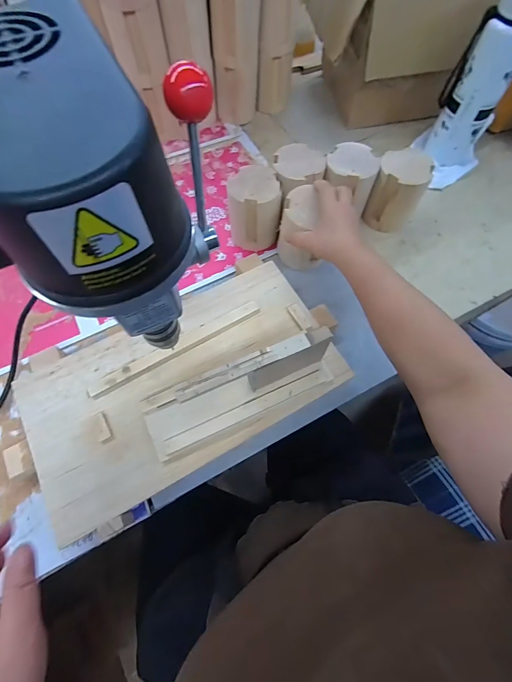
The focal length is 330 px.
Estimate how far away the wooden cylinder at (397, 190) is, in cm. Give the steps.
Edge pixels: (412, 147), (384, 233)
Physical size ≈ 14.2 cm
Size in the image = √((412 − 384)² + (233 − 147)²) = 90 px
Distance from the camera = focal length × physical size / size in the image = 330 × 14.2 / 90 = 52.1 cm
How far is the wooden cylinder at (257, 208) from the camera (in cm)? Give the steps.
Edge pixels: (250, 164), (258, 252)
Physical size ≈ 13.8 cm
Size in the image = √((258 − 250)² + (252 − 164)²) = 88 px
Distance from the camera = focal length × physical size / size in the image = 330 × 13.8 / 88 = 51.8 cm
